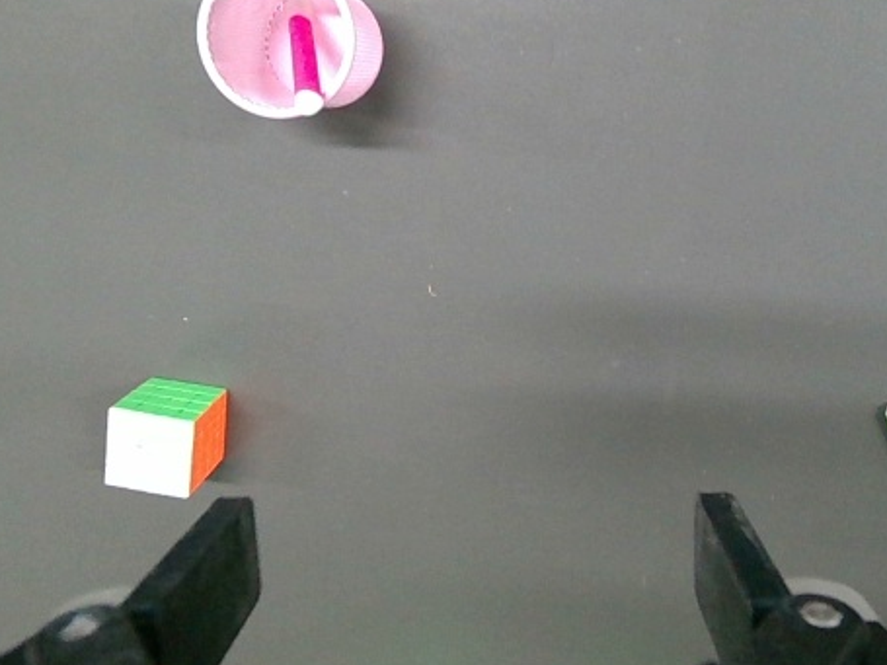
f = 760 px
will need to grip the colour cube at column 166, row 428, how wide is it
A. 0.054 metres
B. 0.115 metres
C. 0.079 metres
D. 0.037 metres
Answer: C
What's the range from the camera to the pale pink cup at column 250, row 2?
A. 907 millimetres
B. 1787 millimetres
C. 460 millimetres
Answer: C
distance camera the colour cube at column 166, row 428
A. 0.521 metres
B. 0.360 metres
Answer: A
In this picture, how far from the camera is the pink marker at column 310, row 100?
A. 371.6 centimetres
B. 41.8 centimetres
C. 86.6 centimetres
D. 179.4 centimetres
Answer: B
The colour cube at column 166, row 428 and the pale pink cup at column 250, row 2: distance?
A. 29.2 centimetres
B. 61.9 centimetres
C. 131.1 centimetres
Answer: A
